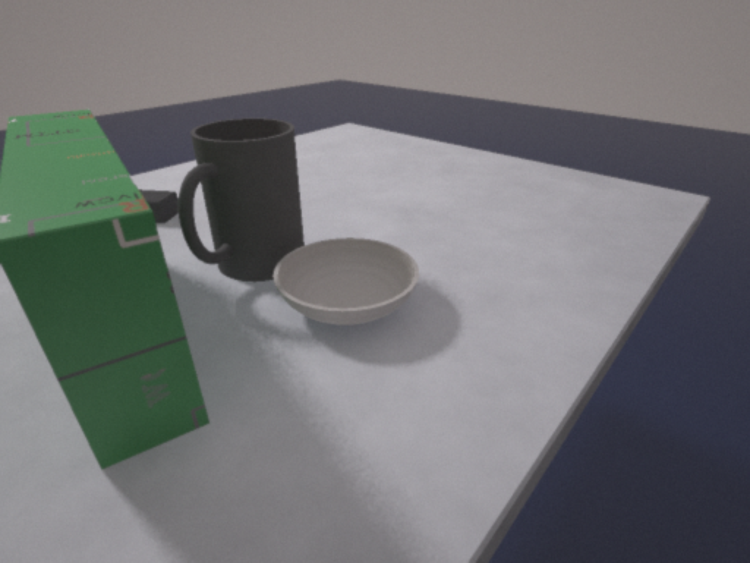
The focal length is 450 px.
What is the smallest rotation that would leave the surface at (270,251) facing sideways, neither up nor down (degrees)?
0°
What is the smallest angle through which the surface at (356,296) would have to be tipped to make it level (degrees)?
0°
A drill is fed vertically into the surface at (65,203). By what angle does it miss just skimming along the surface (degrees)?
90°
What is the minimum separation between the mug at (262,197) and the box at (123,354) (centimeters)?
3 cm
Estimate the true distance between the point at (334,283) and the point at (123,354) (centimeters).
18 cm
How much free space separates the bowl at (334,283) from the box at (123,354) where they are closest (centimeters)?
7 cm
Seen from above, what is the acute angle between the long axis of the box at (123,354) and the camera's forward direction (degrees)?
33°
